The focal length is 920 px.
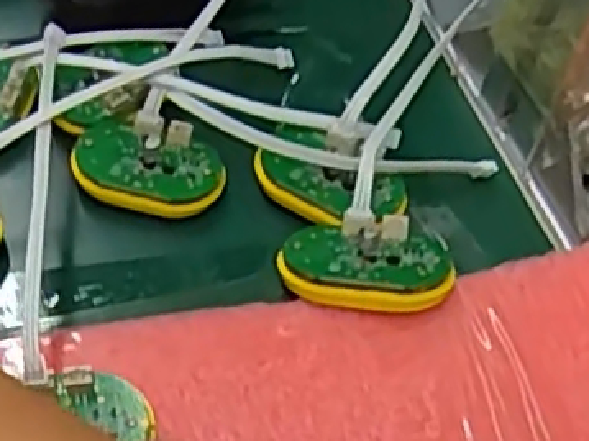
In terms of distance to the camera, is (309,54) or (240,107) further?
(309,54)

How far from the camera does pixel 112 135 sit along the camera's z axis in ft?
1.086

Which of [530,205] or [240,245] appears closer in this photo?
[240,245]

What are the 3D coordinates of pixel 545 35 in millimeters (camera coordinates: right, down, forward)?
(82, -61, 322)

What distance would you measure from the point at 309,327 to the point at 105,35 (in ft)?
0.462

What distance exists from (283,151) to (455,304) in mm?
78

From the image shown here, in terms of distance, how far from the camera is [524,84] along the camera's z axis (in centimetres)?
34.1

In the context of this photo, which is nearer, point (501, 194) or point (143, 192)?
point (143, 192)

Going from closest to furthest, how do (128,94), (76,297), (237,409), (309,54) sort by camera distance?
(237,409) → (76,297) → (128,94) → (309,54)

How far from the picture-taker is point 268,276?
0.311m

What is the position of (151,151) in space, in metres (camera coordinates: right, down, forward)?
(-0.050, -0.024, 0.323)

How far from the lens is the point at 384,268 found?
296 millimetres

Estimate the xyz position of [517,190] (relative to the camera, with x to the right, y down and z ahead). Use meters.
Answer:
(0.081, -0.011, 0.353)

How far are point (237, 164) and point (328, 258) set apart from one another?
55 mm

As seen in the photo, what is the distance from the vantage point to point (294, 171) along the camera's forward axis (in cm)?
32.3

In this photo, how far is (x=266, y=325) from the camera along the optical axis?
0.288 meters

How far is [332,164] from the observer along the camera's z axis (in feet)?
1.058

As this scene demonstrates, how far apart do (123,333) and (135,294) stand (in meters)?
0.024

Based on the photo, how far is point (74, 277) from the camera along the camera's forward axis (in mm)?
307

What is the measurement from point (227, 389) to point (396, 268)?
0.217 ft

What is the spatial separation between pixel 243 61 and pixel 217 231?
7.1cm

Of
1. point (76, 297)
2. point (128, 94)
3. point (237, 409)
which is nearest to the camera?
point (237, 409)

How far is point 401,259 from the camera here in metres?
0.299
